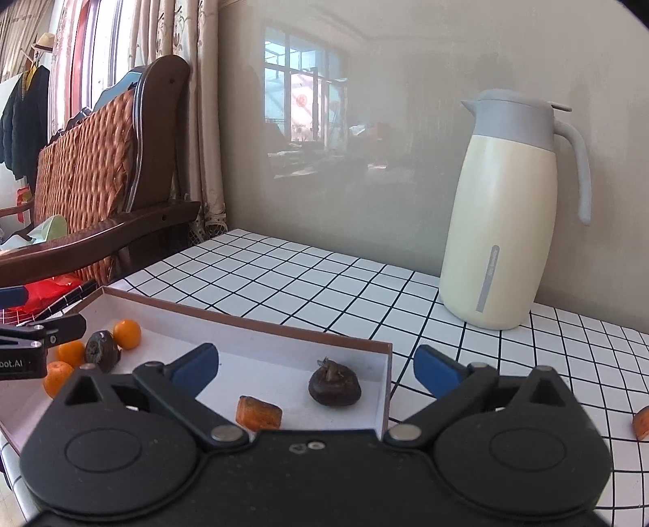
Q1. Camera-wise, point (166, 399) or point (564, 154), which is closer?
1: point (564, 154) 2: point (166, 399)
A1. 2

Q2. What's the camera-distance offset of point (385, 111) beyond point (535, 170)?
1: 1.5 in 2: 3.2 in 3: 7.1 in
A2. 3

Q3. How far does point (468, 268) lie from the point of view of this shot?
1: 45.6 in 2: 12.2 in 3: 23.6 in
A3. 2

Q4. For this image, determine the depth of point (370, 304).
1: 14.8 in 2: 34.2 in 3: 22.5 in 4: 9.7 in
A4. 1

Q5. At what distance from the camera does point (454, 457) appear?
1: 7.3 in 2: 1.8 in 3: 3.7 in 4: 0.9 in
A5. 2

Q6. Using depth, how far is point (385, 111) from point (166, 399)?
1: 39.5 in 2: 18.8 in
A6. 2

